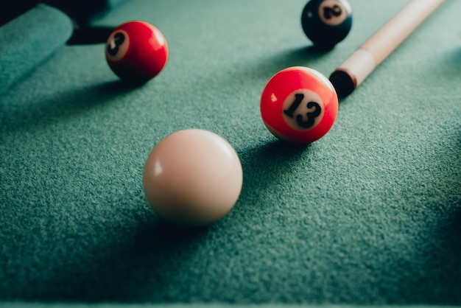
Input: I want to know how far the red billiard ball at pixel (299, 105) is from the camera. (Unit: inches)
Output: About 9.1 inches
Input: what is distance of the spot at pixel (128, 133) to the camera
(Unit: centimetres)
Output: About 26.8 centimetres
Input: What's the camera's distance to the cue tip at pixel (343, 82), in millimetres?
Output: About 282 millimetres
